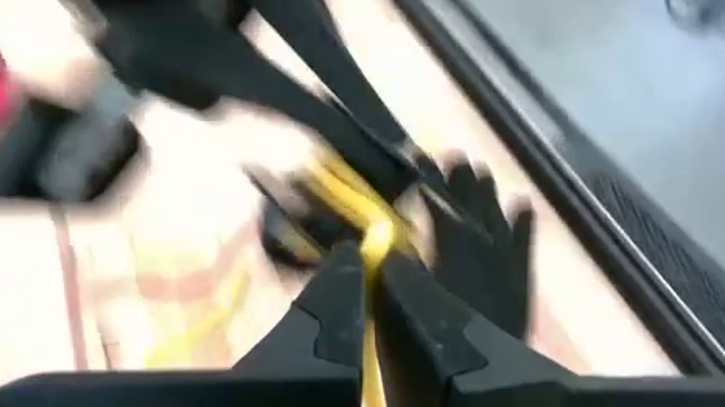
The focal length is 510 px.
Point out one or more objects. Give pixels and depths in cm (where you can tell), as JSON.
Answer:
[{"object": "yellow cord", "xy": [369, 253]}, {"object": "black glove", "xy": [483, 240], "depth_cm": 36.7}]

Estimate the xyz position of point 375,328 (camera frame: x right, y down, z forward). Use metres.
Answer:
(0.002, 0.023, 0.095)

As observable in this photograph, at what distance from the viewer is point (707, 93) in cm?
185.5

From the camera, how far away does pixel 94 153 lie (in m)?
0.161

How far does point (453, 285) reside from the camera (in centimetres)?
34.4

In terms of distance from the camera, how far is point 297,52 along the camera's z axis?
13.3 cm

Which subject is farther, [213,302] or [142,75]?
[213,302]

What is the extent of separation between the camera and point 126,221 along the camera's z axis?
13.44 inches

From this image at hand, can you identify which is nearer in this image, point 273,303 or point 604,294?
point 273,303

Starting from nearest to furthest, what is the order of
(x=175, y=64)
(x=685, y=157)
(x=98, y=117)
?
(x=175, y=64) → (x=98, y=117) → (x=685, y=157)

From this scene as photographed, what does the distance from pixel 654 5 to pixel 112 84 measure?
8.166 ft

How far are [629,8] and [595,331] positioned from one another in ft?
7.041

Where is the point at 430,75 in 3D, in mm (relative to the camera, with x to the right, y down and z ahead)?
(63, -123, 485)

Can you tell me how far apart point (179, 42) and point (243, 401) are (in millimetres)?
122

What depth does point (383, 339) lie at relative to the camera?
0.091 metres

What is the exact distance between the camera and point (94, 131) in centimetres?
15.8

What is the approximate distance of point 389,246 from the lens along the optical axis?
4.10 inches

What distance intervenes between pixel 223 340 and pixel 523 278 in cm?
20.5
